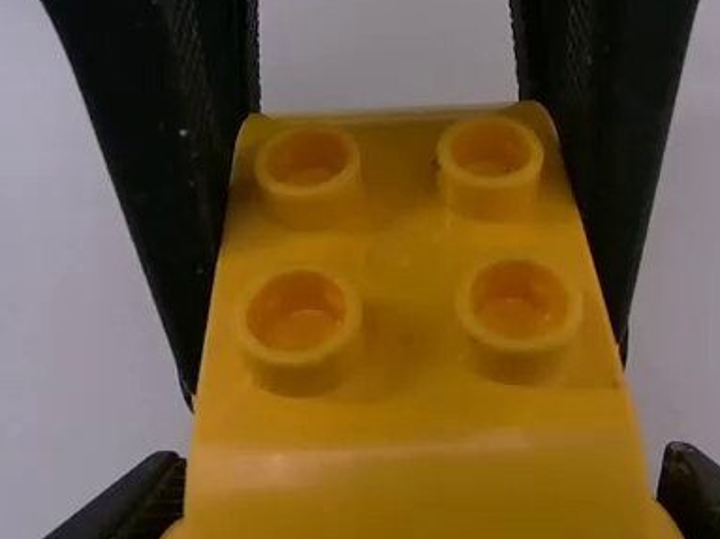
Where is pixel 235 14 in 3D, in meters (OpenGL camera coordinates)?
(-0.015, 0.032, -0.092)

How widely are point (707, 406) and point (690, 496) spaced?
0.133ft

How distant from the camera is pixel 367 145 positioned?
0.072 m

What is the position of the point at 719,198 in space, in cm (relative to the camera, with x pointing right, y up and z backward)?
(7.2, 1.4, -14.1)

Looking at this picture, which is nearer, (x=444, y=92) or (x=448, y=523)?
(x=448, y=523)

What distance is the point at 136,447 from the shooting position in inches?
4.68

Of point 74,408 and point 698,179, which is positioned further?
point 698,179

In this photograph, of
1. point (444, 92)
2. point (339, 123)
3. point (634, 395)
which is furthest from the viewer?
point (444, 92)

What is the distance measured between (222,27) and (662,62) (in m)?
0.053

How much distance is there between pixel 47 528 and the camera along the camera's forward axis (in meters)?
0.112

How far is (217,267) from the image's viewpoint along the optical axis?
0.223ft

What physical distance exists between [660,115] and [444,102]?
0.105 meters

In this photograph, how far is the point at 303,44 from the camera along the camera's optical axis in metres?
0.181

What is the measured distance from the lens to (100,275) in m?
0.141

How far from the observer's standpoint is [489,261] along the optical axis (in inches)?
2.26

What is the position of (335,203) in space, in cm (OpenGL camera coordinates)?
(-0.2, 0.6, -6.5)

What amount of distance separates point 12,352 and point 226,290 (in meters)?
0.083

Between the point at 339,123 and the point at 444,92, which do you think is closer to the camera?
the point at 339,123

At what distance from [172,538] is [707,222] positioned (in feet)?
0.365

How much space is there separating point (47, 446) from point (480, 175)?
8.8cm

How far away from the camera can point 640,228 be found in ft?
0.222

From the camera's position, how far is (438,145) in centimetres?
6.6

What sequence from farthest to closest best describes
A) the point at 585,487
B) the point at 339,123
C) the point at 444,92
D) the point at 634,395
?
1. the point at 444,92
2. the point at 634,395
3. the point at 339,123
4. the point at 585,487
